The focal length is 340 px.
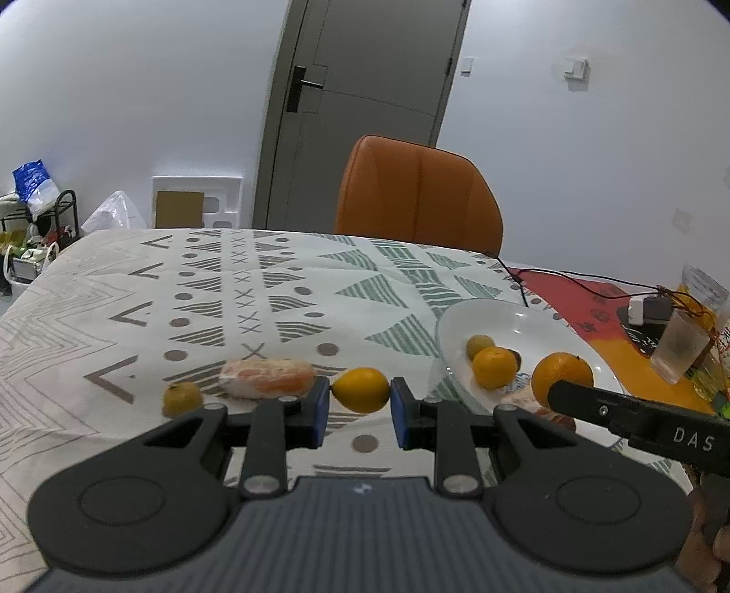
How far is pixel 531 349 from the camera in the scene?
1.078ft

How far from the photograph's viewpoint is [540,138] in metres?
0.988

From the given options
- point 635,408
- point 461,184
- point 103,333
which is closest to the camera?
point 635,408

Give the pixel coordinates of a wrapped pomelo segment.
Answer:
(267, 378)

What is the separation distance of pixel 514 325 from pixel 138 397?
0.352m

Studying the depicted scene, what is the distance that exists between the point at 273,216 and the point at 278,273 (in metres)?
1.348

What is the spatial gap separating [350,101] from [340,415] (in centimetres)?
157.1

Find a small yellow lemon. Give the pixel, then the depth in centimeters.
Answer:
(360,389), 14.4 centimeters

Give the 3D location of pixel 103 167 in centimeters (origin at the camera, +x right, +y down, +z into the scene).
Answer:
(-124.3, -66.2, 117.9)

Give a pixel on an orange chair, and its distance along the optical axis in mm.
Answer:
(417,194), 795 mm

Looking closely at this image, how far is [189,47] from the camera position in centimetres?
103.1

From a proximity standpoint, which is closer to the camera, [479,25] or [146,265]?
[146,265]

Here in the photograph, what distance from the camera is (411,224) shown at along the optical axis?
0.809 m

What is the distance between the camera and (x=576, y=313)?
492 mm

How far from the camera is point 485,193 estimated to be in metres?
0.816

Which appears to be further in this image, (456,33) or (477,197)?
(456,33)

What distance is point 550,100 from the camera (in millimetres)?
907

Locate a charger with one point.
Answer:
(648, 309)

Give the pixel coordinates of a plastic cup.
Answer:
[679, 346]

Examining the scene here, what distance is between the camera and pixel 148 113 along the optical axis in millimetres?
1137

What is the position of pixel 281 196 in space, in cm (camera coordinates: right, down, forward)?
(-39.3, -52.8, 157.1)

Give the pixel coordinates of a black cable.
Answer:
(575, 275)

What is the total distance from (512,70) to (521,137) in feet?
1.080
